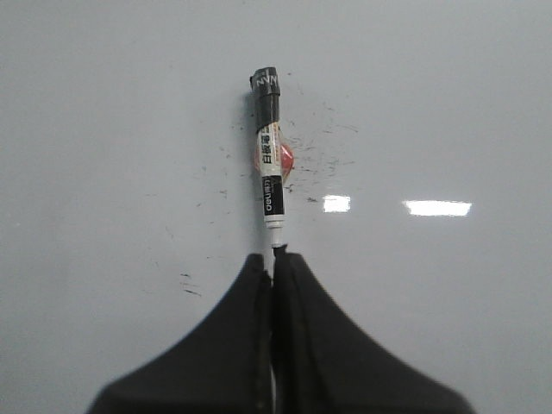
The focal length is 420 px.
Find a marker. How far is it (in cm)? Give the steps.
Pixel: (265, 86)
Opposite edges: (263, 68), (281, 246)
Size in the image = √((281 - 263)² + (246 - 68)²) = 179 px
Actual size ≈ 12.9 cm
Depth = focal length × actual size / size in the image = 420 × 12.9 / 179 = 30.3 cm
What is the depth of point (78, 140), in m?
0.329
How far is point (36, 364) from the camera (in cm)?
31.2
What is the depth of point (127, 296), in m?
0.316
